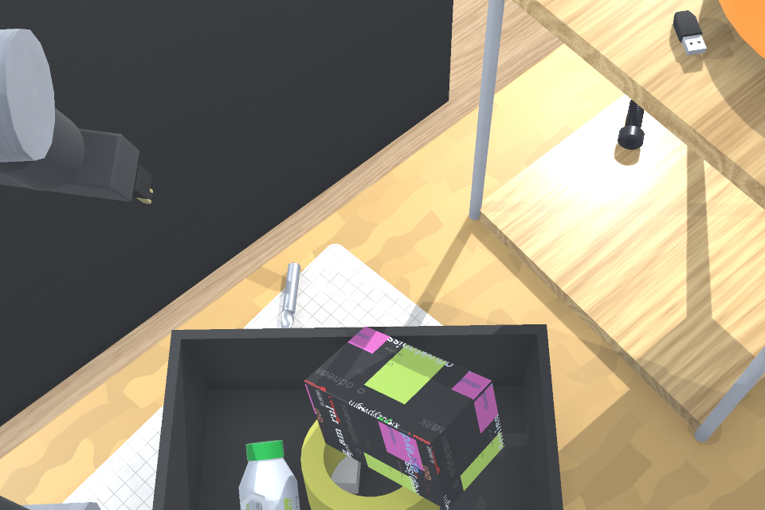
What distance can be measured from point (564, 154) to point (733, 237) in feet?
0.587

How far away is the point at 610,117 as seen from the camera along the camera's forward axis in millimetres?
995

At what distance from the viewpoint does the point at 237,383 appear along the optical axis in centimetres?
87.0

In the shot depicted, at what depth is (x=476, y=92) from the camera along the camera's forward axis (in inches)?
70.48

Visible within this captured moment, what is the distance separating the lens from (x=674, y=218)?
937mm

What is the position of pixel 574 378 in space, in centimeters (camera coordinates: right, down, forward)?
(17.4, 11.1, 88.3)

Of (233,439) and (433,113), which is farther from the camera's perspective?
(433,113)

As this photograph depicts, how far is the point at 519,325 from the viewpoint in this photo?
77.8 cm

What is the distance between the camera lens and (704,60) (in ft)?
2.068

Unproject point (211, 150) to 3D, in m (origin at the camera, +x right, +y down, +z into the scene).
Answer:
(-0.243, -0.149, 1.389)

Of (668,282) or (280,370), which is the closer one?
(280,370)

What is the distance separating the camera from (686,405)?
0.849m

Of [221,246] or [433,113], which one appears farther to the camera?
[433,113]

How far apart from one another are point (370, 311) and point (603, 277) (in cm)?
21.9

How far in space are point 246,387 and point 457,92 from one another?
1037 millimetres

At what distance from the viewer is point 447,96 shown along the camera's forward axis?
1.766 meters

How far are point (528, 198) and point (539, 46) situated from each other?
0.958 m

